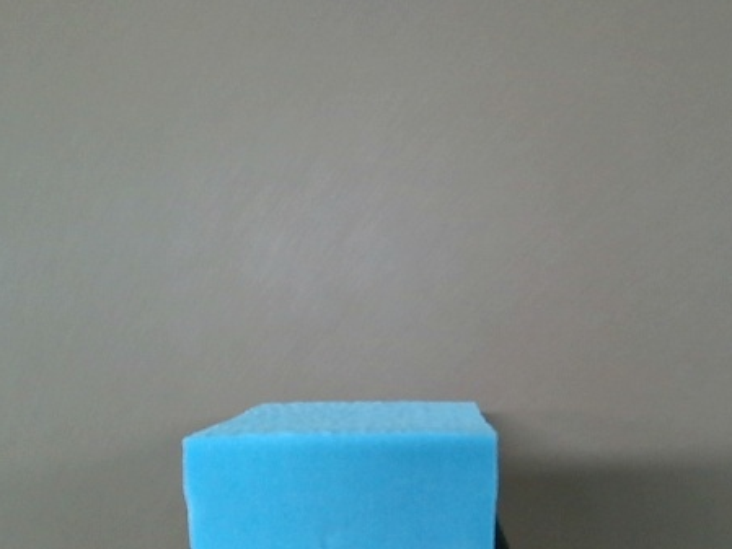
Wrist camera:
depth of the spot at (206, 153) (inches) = 9
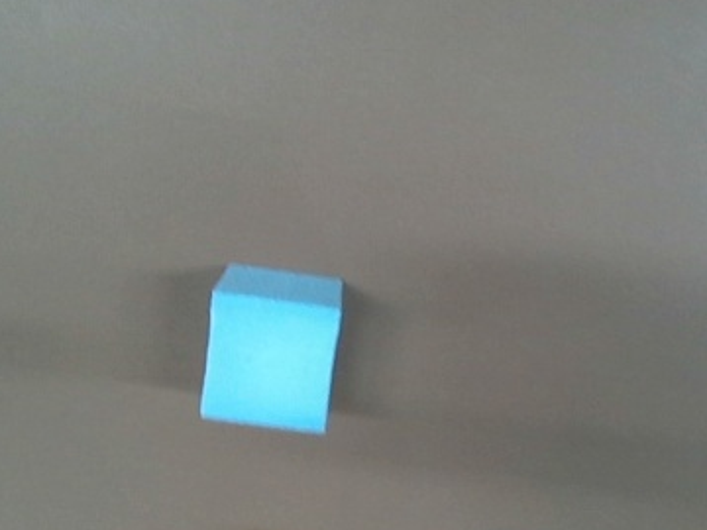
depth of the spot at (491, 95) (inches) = 15
